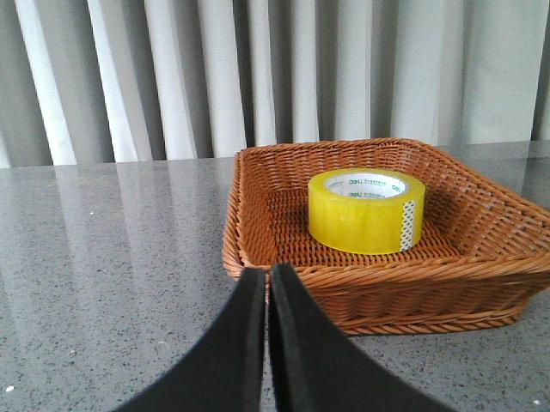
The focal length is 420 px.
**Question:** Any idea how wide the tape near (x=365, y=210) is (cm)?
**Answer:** Approximately 10.7 centimeters.

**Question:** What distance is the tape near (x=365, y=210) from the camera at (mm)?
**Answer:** It's about 373 millimeters away.

